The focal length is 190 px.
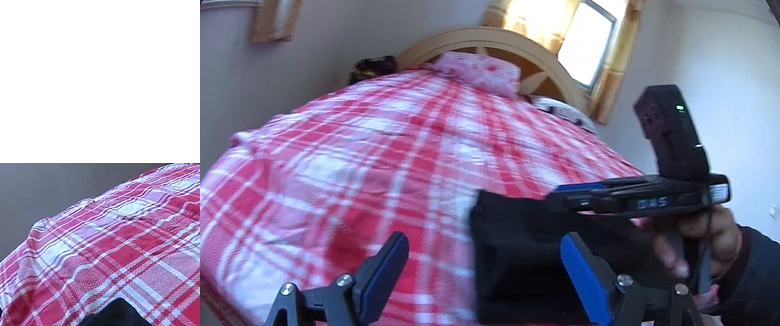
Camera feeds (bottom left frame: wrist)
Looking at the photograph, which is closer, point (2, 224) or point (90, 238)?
point (90, 238)

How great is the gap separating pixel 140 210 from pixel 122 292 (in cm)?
18.2

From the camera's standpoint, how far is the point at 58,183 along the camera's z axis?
1163 millimetres

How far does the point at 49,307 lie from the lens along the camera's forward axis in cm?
21.9

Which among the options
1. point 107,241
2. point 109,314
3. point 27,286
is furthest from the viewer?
point 107,241

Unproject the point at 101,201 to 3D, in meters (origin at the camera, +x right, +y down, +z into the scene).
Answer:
(0.002, -0.100, 0.430)

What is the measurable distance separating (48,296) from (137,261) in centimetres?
12.3

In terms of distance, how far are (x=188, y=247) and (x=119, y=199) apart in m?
0.219

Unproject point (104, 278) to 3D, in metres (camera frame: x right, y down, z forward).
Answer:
(0.005, 0.041, 0.223)

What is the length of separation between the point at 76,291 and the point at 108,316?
0.074m

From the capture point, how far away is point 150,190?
394 mm

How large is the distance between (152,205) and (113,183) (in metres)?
1.067

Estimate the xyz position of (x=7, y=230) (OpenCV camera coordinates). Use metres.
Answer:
(-0.584, -0.114, 1.098)

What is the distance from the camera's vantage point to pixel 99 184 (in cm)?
128.9

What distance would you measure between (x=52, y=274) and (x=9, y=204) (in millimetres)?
977

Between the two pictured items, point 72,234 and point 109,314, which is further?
point 72,234

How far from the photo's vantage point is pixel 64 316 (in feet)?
0.659

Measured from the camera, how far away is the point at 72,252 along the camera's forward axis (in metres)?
0.285

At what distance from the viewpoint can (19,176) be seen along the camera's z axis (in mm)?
1024

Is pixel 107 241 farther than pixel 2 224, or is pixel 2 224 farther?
pixel 2 224

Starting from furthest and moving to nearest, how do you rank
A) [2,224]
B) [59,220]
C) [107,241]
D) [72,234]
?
1. [2,224]
2. [59,220]
3. [72,234]
4. [107,241]

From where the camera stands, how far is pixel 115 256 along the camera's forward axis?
0.249 m

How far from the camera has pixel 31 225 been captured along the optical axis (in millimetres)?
1171
